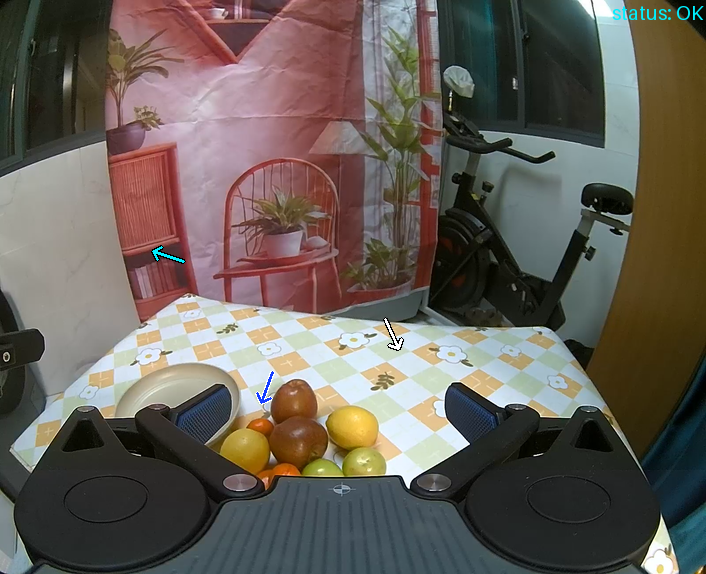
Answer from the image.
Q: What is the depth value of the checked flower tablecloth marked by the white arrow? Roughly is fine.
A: 59 cm
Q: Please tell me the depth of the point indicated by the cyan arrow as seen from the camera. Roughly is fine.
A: 87 cm
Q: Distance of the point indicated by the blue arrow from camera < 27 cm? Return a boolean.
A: False
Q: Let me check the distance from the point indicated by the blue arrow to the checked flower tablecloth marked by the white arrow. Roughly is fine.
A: 26 cm
